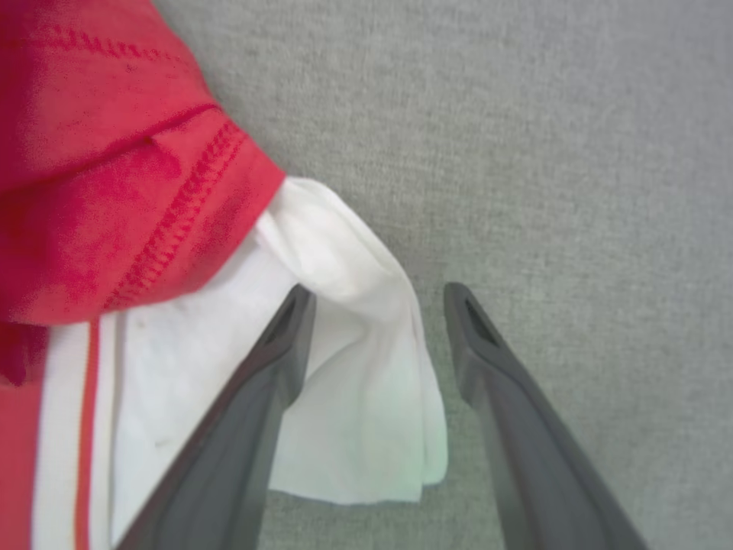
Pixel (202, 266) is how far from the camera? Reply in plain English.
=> Roughly 9.0 centimeters from the viewpoint.
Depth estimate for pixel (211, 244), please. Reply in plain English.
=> That's 8.9 centimeters.
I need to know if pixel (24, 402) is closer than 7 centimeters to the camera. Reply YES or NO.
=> NO
